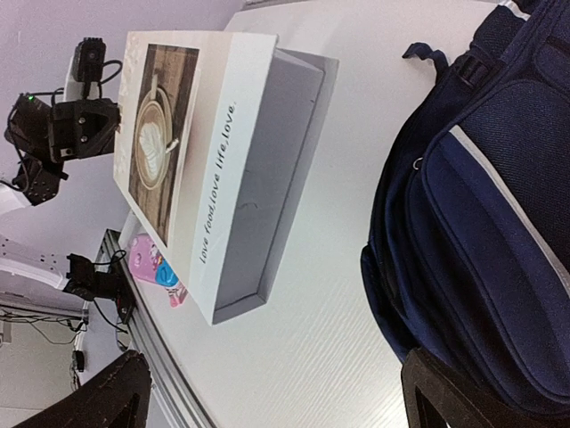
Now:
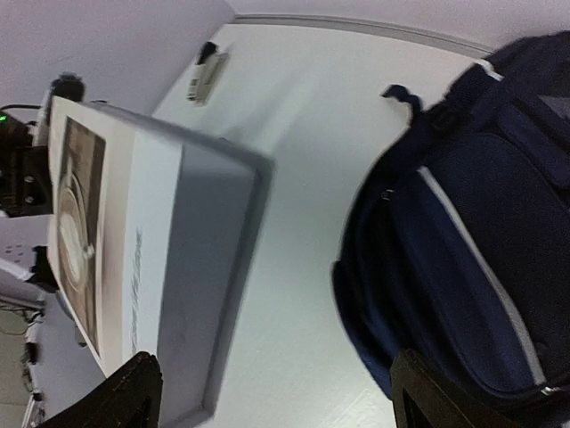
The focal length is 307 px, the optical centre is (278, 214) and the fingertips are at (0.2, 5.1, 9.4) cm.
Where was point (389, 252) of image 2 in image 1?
[423, 231]
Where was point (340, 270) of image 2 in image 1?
[370, 256]
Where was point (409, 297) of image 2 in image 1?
[449, 283]
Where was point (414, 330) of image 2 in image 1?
[456, 321]
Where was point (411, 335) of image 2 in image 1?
[453, 327]
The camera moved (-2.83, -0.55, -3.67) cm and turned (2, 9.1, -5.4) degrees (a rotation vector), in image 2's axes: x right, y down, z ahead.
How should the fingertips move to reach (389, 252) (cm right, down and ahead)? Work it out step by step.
Same point in image 1: (423, 231)
Lens distortion: too large to triangulate
Estimated depth ≈ 26.4 cm
Right of the camera ≈ 10.0 cm
Down from the camera ≈ 3.4 cm
From the fingertips = (right, down, depth) − fingertips = (10.0, 3.4, 26.4) − (0.2, 5.1, 9.4) = (9.8, -1.7, 17.0) cm
Between the fingers? no
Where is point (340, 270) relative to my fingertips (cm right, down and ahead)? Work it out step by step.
Same point in image 1: (370, 256)
Lens distortion: small
Corrected for the turn = (370, 256) rotated by (-2, -9.1, 5.4) degrees = (315, 271)
Disparity in x = 315 − 340 = -25 px
Pixels from centre = 315 − 278 = 37 px
Depth = (focal length × move right − pixels from centre × move ahead) / disparity = (307 × (-2.83) − 37 × (-3.67)) / (-25) = (-868.81 − (-135.79)) / (-25) = -733.02 / (-25) = 29.3 cm
Right of the camera ≈ 6.1 cm
Down from the camera ≈ 5.5 cm
From the fingertips = (right, down, depth) − fingertips = (6.1, 5.5, 29.3) − (0.2, 5.1, 9.4) = (5.9, 0.4, 19.9) cm
Between the fingers? no
